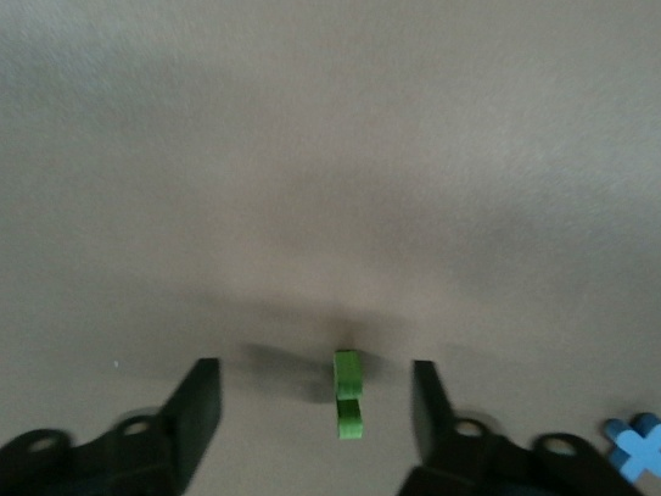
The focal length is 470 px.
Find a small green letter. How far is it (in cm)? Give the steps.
Pixel: (347, 393)
Opposite edges: (347, 350), (349, 439)
Apparent span = √((349 − 347)² + (439 − 350)²) = 89 px
True span ≈ 2.9 cm
Depth = focal length × true span ÷ apparent span = 470 × 2.9 ÷ 89 = 15.3 cm
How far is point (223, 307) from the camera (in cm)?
16.7
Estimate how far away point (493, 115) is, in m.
0.160
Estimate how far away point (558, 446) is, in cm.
10.3
